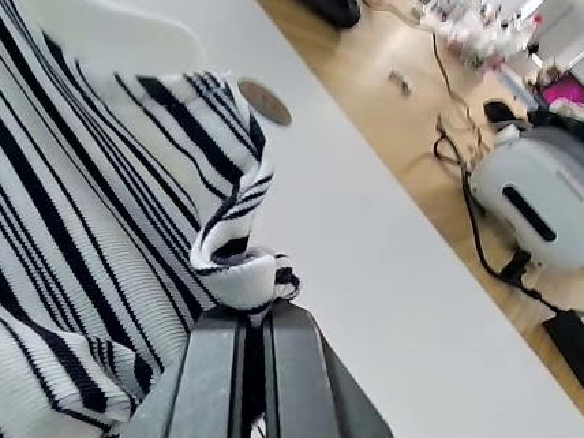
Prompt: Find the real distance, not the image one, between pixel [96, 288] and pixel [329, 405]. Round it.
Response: ~10 cm

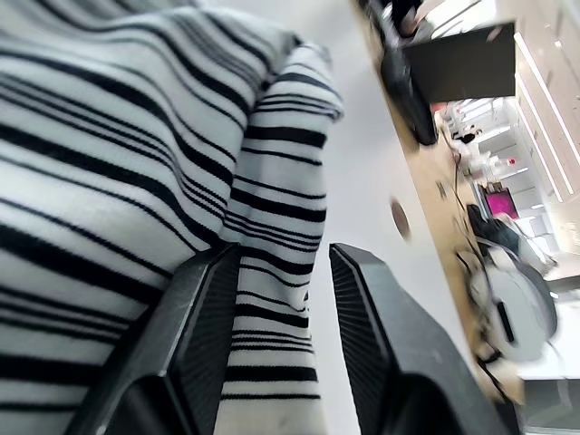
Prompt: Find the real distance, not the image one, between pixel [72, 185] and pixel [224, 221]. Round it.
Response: ~5 cm

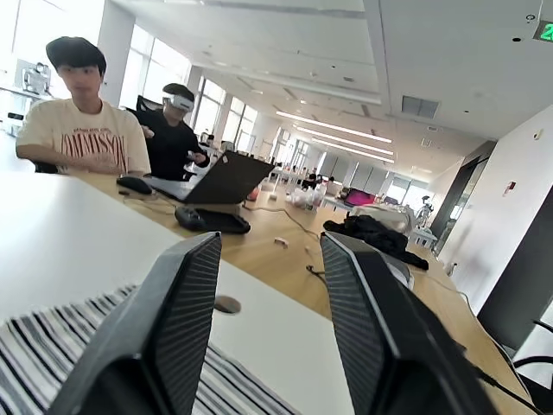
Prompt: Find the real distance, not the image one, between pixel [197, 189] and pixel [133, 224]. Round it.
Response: ~27 cm

